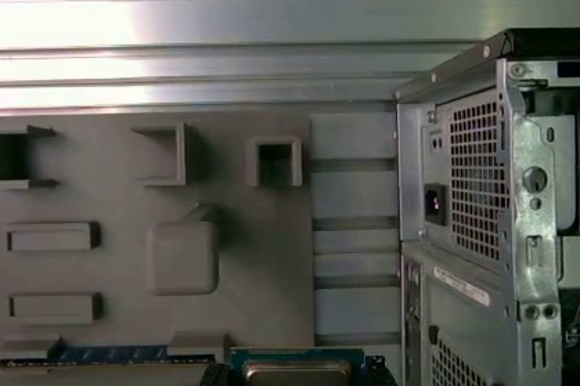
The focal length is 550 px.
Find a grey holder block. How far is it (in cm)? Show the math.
Pixel: (273, 157)
Edges: (247, 161), (302, 161)
Apparent size = 302 - 247 = 55 px
Physical size ≈ 3.3 cm
Depth = focal length * physical size / apparent size = 550 * 3.3 / 55 = 33.0 cm
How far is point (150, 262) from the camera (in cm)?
22.6
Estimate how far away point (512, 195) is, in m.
0.203
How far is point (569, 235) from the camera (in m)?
0.206
